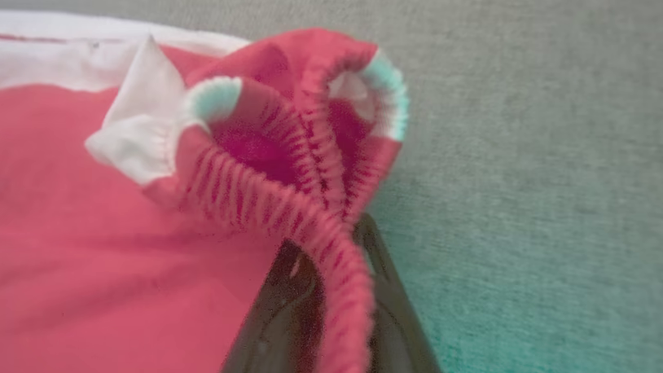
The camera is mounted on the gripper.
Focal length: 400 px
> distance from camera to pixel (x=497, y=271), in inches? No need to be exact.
4 inches
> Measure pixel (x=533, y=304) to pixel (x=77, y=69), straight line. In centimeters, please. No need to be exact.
19 centimeters
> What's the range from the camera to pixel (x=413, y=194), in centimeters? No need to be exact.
13 centimeters
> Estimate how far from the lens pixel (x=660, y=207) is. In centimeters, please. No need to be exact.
11 centimeters
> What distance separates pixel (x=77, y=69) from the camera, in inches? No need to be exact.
7 inches
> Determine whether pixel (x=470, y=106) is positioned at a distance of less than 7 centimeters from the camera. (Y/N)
N
